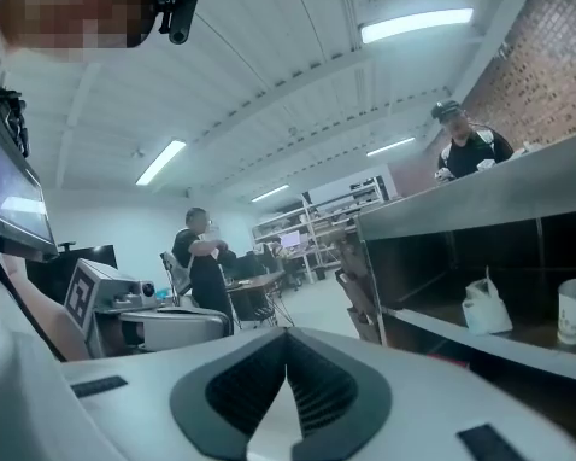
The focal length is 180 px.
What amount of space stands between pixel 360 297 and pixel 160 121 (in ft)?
8.53

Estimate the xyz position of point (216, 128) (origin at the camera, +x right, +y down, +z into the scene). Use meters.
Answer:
(-0.980, -1.392, 2.218)

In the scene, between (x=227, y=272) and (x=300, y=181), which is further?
(x=300, y=181)

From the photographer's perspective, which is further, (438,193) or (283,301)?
(283,301)

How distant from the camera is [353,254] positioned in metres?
0.61

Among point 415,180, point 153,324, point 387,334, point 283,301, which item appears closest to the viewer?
point 153,324

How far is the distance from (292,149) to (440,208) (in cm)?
336.1

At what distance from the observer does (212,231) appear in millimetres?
3832

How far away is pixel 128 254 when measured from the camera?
2358mm

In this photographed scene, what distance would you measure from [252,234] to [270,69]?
3.60 metres

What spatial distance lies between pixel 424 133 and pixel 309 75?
3.35 m

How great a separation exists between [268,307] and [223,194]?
2921mm

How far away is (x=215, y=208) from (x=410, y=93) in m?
4.39

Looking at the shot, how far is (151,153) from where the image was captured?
218.7 centimetres

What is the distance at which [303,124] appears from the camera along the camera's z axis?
269.7cm

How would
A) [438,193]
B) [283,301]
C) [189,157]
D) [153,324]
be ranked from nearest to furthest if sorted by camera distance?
[153,324] → [438,193] → [189,157] → [283,301]

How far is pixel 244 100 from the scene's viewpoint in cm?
191.7

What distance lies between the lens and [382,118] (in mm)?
2612

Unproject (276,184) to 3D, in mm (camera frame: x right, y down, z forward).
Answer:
(-287, -1159, 4455)

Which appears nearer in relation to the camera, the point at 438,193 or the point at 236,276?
the point at 438,193

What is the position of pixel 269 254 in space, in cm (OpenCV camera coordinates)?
(-38.6, 48.4, 370.6)

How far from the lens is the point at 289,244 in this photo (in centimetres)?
400.7

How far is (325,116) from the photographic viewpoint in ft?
8.50
